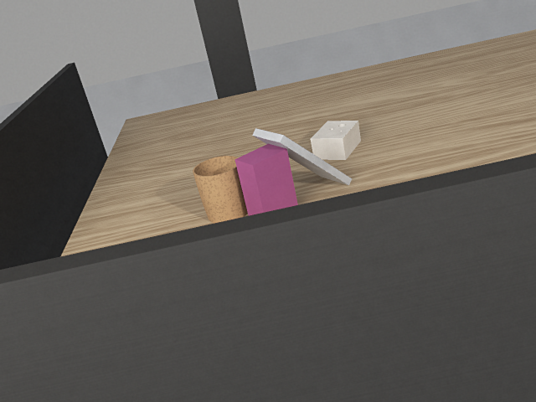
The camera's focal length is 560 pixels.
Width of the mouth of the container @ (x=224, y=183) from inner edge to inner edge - 0.08m
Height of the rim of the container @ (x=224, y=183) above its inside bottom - 0.08m
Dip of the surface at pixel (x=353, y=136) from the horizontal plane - 90 degrees
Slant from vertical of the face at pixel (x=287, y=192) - 0 degrees
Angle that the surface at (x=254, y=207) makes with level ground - 90 degrees
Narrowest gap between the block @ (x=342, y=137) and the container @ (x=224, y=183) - 0.19m
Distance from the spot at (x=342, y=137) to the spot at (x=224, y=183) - 0.28m
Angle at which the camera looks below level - 26 degrees
